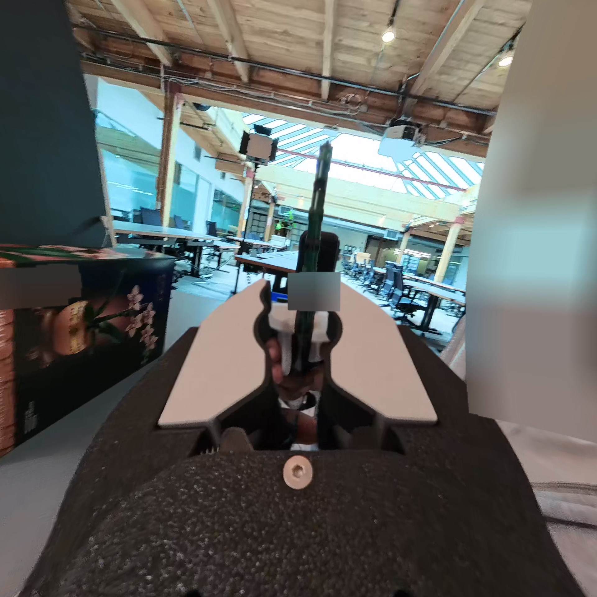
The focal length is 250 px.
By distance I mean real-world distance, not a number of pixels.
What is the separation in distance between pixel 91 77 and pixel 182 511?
6.528 metres

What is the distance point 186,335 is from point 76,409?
34.5 cm

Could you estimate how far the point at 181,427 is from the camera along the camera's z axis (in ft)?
0.204

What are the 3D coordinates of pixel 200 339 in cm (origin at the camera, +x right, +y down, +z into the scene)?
(-3.5, 1.5, 8.8)

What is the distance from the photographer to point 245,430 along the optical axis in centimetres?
7.1

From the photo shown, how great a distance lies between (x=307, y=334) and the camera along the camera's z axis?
0.519ft

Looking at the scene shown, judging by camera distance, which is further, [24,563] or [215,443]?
[24,563]

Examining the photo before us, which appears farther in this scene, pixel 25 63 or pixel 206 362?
pixel 25 63

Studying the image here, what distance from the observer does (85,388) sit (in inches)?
12.45

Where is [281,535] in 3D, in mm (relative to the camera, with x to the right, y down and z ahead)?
(-3, 40, 42)

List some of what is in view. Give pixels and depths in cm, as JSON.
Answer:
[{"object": "dark flower-print box", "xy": [90, 323], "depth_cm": 30.0}, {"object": "stem", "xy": [318, 206], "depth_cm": 13.1}]

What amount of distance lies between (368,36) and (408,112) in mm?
1144

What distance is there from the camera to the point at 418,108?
377.6 centimetres

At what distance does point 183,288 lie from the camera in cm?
363.8

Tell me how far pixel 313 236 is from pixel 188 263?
209.25 inches

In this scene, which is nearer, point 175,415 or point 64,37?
point 175,415

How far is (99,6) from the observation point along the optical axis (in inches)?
130.52

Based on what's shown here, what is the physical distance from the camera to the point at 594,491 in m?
0.163
